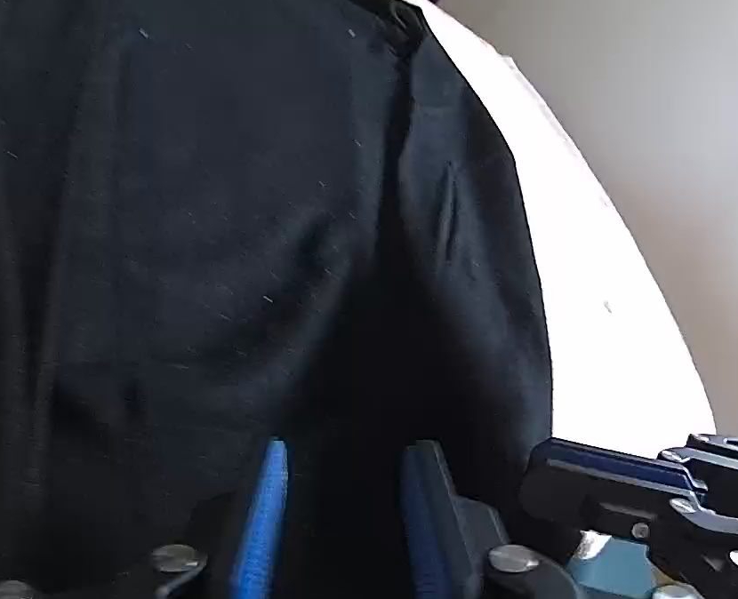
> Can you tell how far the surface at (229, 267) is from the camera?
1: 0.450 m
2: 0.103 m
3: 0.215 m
3
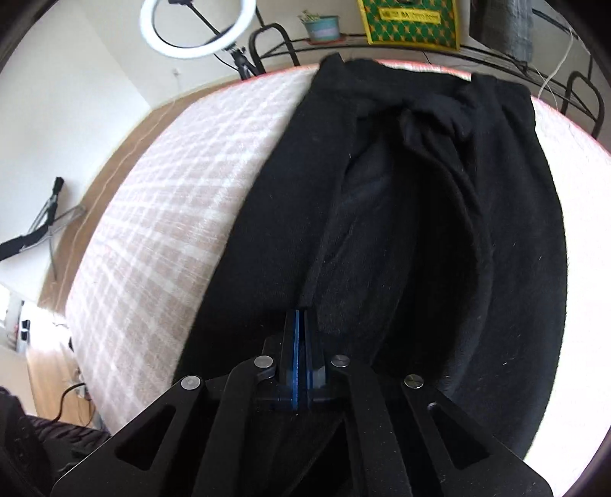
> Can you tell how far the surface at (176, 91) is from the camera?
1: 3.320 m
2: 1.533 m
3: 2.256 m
2
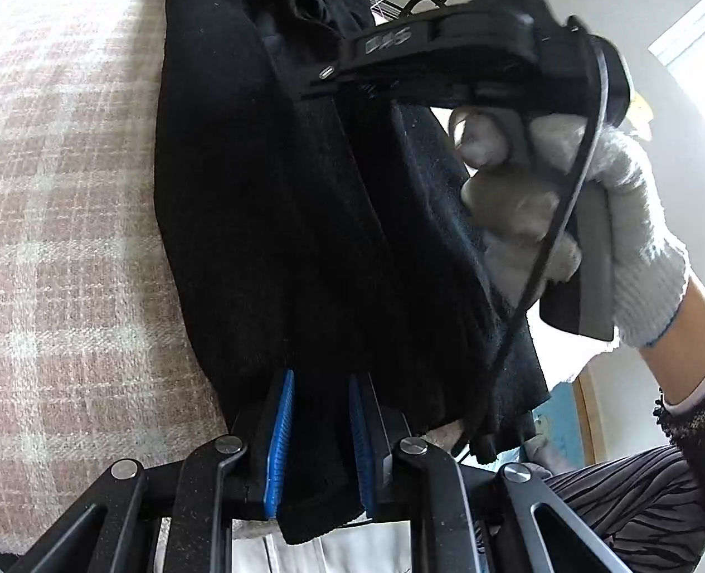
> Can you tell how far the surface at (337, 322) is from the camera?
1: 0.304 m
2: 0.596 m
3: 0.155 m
3
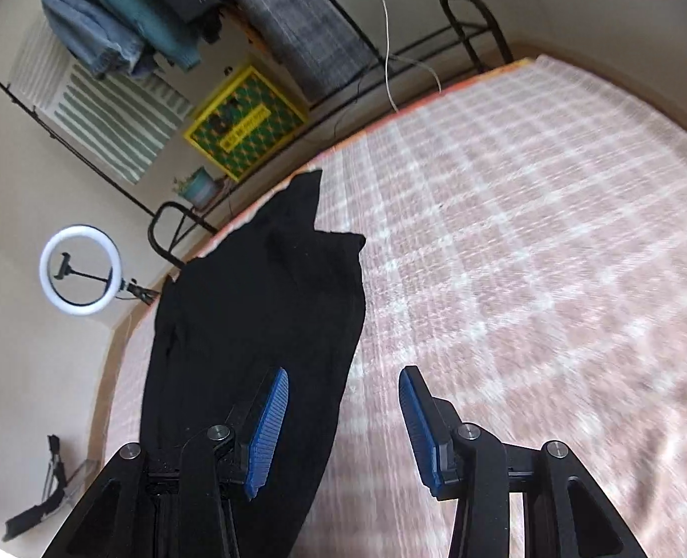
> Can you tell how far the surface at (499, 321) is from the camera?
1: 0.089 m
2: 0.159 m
2
